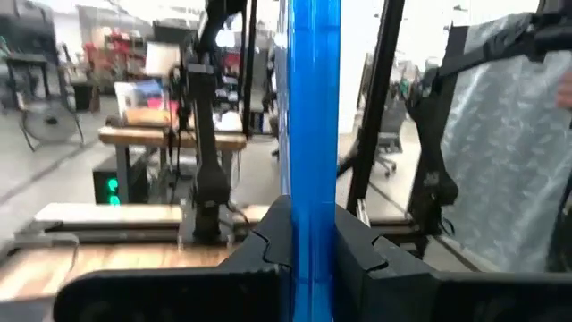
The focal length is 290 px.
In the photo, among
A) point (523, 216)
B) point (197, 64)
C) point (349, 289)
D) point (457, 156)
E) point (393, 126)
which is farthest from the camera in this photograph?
point (393, 126)

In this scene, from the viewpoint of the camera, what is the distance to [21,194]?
8.315ft

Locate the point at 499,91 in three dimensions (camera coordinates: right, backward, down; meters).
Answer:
(1.575, -2.133, -0.535)

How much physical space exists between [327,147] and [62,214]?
86.6 cm

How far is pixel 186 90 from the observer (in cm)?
66.7

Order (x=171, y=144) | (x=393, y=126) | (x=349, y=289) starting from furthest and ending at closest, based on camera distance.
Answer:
(x=393, y=126)
(x=171, y=144)
(x=349, y=289)

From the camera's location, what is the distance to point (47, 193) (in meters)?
2.609

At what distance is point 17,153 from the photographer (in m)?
3.384

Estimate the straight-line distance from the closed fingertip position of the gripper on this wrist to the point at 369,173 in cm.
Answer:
62.7

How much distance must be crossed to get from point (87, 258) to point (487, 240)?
8.678 feet

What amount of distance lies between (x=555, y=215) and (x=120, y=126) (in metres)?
2.748

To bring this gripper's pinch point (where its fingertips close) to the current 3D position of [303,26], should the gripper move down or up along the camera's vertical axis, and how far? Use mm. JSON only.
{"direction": "up", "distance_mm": 54}

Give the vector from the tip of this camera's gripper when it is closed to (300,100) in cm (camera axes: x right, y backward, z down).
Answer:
(-0.7, 3.3, -3.6)

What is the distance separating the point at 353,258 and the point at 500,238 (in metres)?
2.701

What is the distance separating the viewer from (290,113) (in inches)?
3.05

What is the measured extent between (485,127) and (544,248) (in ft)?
3.026

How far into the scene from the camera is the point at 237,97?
2096mm

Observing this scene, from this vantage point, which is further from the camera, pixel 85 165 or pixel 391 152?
pixel 391 152

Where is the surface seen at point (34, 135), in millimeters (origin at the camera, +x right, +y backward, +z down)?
(-3361, -3792, -370)

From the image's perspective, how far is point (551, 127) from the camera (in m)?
1.809

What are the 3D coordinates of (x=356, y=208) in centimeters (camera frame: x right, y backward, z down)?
(17.5, -74.2, 11.6)

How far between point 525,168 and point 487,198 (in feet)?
1.242

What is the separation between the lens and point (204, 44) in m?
0.603

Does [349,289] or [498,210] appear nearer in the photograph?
[349,289]

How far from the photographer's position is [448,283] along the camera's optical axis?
1.37 inches

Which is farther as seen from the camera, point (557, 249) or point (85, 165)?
point (85, 165)

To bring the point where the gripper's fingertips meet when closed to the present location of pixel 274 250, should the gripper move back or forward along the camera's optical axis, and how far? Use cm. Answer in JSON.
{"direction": "back", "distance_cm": 4.4}
